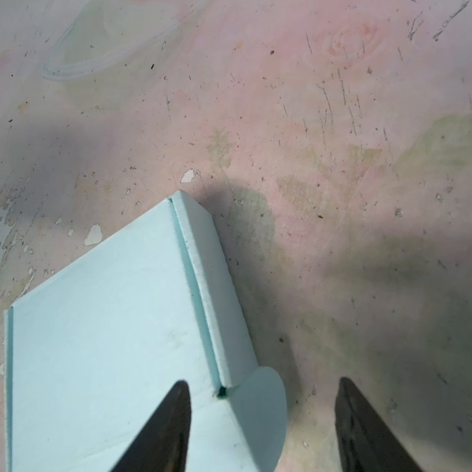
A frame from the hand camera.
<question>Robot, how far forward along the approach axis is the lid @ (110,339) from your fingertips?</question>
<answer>53 mm.</answer>
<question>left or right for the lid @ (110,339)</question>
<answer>Left.</answer>
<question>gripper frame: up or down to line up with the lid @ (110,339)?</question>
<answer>Down.</answer>
